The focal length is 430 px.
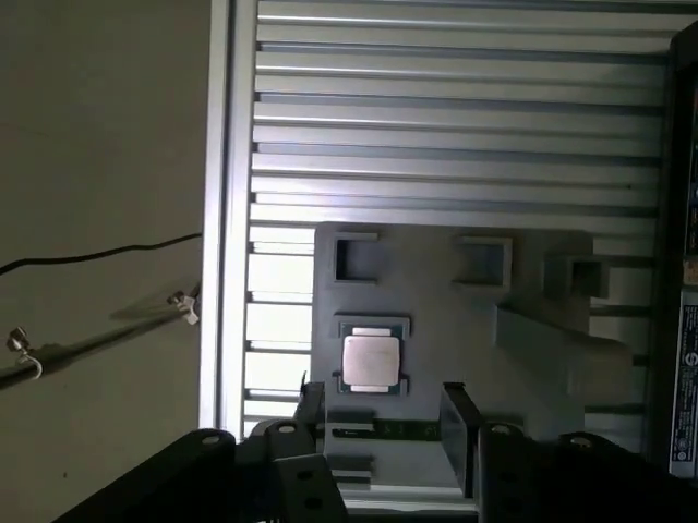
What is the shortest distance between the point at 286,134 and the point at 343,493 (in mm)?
295

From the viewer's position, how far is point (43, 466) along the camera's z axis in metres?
1.214

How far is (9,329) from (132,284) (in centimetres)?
37.2

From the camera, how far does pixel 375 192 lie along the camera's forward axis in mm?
342

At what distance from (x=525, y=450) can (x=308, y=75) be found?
0.317 m

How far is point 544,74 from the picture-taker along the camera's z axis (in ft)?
1.102

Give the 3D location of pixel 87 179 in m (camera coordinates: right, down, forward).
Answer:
(-0.713, -0.239, 1.162)

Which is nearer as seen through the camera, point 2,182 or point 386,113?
point 386,113

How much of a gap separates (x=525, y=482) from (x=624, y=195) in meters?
0.322

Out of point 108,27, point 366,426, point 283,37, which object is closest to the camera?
point 366,426

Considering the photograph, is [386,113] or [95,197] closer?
[386,113]

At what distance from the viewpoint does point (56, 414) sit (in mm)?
1197

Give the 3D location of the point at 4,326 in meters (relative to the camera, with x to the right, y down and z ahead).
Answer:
(-0.956, 0.165, 1.181)

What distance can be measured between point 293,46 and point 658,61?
286 millimetres

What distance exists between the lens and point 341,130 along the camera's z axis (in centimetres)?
34.1

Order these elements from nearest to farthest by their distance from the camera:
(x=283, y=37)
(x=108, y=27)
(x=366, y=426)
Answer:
(x=366, y=426), (x=283, y=37), (x=108, y=27)

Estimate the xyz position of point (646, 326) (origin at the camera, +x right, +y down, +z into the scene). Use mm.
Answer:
(237, 48, 342)

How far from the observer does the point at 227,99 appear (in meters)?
0.345

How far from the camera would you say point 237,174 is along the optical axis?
0.343 meters

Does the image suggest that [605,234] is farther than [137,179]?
No

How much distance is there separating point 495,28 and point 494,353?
256 millimetres

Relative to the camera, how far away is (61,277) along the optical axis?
3.846 ft

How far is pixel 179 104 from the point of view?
115.9 centimetres
